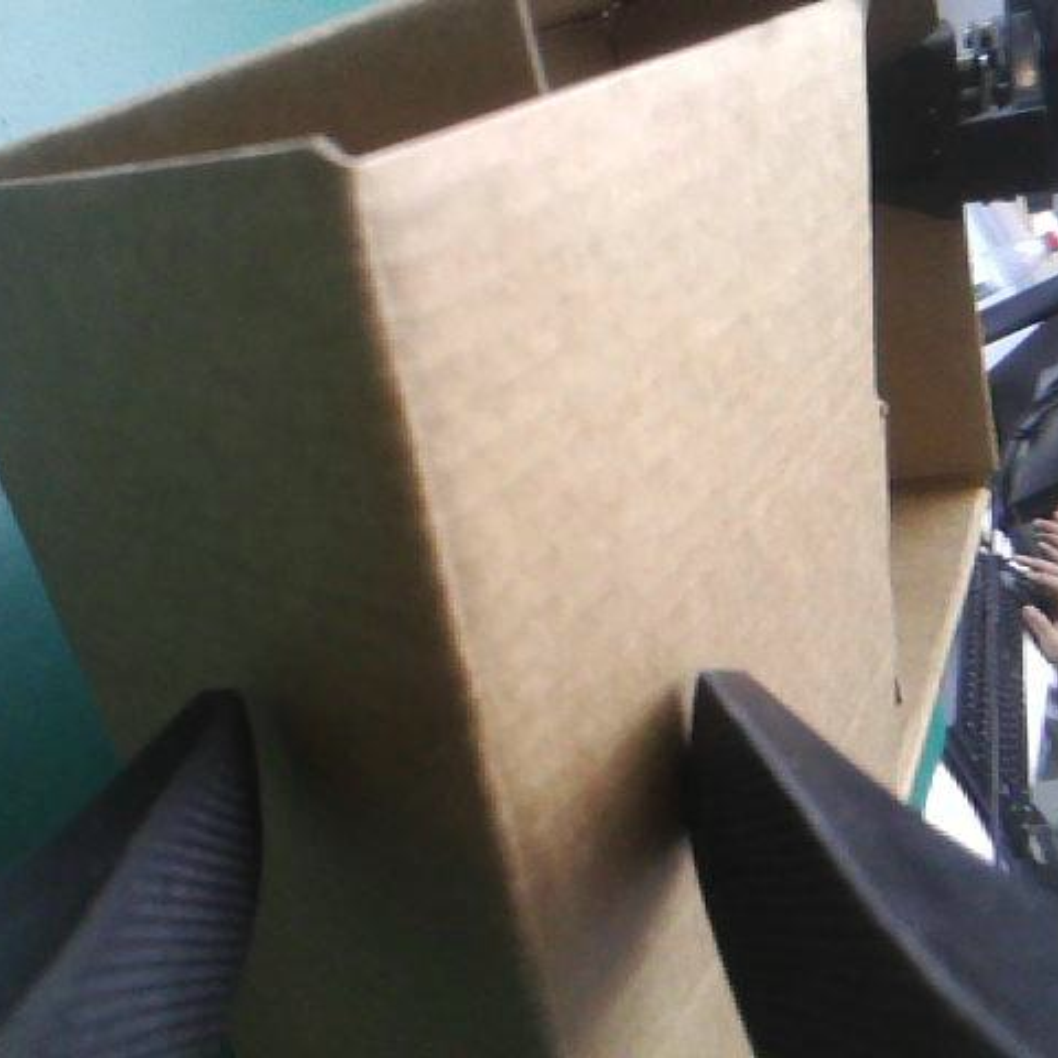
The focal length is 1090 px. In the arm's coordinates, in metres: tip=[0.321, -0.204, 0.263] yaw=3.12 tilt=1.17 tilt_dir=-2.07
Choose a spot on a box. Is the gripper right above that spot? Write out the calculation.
Box: pixel (415, 358)
Going straight down, the gripper lands at: (473, 760)
Error right in the picture ≈ -0.042 m
Error up in the picture ≈ 0.012 m
Picture right, in the arm's axes = (cos(yaw), sin(yaw)) = (cos(3.12), sin(3.12)) = (-1.000, 0.022)
Picture up, in the arm's axes = (-sin(yaw), cos(yaw)) = (-0.022, -1.000)
Move = error right · picture right + error up · picture up = -0.042 · (-1.000, 0.022) + 0.012 · (-0.022, -1.000) = (0.042, -0.013) m
Goal = tip + move = (0.321, -0.204) + (0.042, -0.013) = (0.363, -0.217) m
Length of the move = √(0.042² + (-0.013)²) = 0.044 m
Lined up (within 0.02 m)? 0.044 ≥ 0.02, so no
